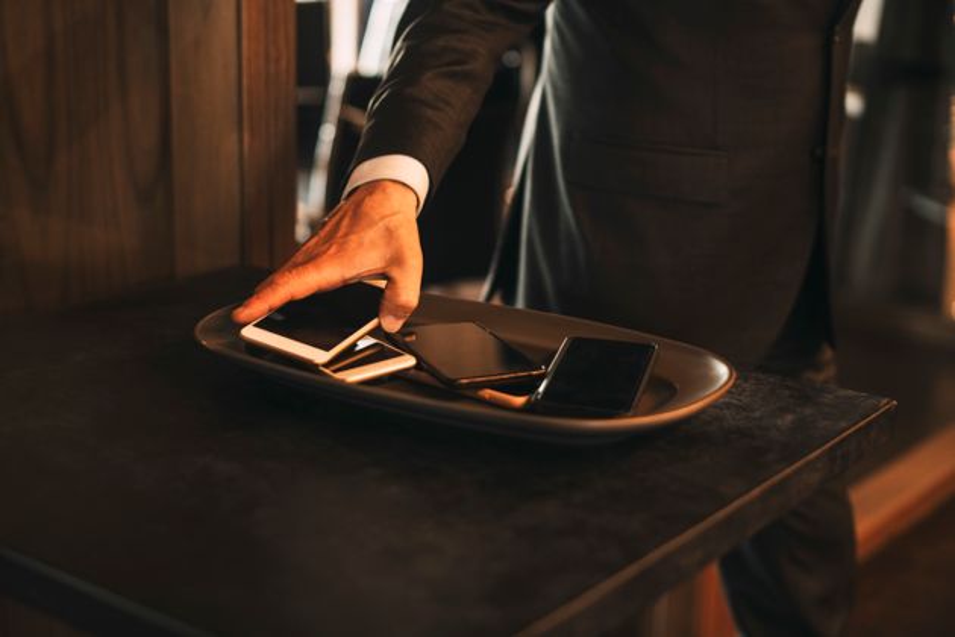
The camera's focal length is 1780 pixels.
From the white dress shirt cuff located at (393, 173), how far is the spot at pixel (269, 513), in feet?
I'd say 1.7 ft.
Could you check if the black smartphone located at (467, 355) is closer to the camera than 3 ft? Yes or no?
no
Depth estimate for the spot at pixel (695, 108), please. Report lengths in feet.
Close to 6.9 ft.
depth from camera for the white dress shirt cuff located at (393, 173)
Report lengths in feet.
The white dress shirt cuff located at (393, 173) sits about 5.6 ft away.
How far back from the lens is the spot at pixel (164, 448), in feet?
Depth: 4.5 ft.
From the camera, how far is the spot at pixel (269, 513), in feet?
4.2 ft, roughly.
